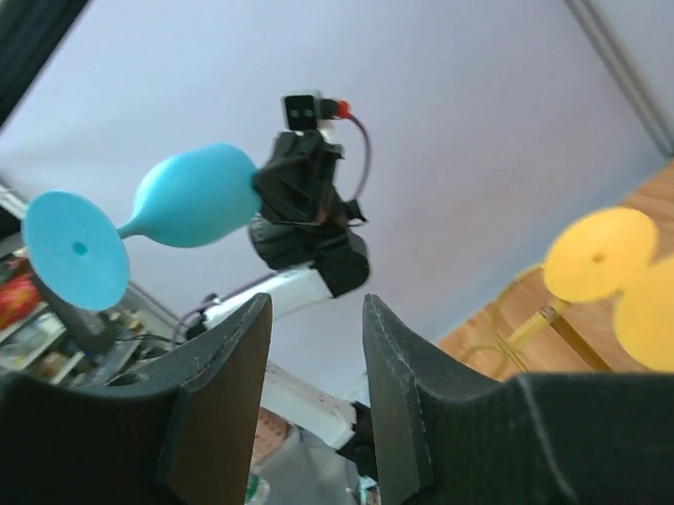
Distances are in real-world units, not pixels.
The vector from the spot at pixel [90, 74] to the spot at pixel [233, 196] has a length of 628 mm.
Of the spot at pixel [219, 214] and the spot at pixel [633, 352], the one nearer the lens is the spot at pixel [633, 352].
Out of the spot at pixel [638, 163] and the spot at pixel [233, 196], closest to the camera is the spot at pixel [233, 196].
The camera's distance to the spot at pixel [90, 74] is greater than its distance to the spot at pixel [185, 466] by 691 mm.
Relative to the camera, the spot at pixel [619, 186] sits at a depth of 844 mm.
